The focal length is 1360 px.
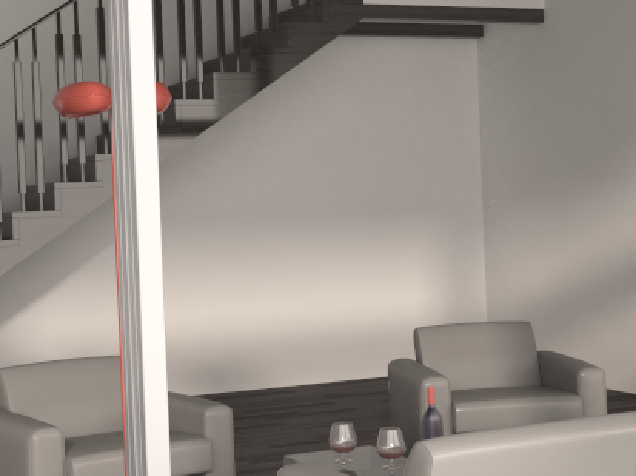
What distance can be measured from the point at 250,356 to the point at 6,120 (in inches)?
98.8

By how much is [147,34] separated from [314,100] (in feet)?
24.8

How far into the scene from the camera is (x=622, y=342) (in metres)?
9.49

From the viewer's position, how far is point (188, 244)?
1013 centimetres

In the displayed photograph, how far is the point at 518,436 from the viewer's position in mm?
4001

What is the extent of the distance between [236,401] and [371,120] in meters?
2.51

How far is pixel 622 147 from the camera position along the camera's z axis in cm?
939

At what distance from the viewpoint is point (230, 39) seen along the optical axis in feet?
33.6

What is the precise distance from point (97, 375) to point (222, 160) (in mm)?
4085

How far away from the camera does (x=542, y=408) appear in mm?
6621

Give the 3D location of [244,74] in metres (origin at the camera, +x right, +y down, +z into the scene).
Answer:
(-0.50, -1.10, 9.23)

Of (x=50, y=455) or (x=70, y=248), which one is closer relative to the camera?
(x=50, y=455)

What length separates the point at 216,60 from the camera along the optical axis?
9.88 metres

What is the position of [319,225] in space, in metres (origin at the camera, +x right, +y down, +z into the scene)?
(0.01, -0.10, 10.56)

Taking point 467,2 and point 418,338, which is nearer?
point 418,338

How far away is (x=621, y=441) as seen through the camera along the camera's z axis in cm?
413

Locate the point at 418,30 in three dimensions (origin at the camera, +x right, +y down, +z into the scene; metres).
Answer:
(0.79, -1.64, 10.77)

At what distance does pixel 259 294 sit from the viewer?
10.4m

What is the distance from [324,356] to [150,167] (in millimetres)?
7645

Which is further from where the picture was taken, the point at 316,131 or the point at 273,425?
the point at 316,131

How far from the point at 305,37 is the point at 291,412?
2566 mm

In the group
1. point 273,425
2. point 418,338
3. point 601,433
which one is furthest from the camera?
point 273,425

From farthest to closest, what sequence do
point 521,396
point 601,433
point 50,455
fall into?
1. point 521,396
2. point 50,455
3. point 601,433
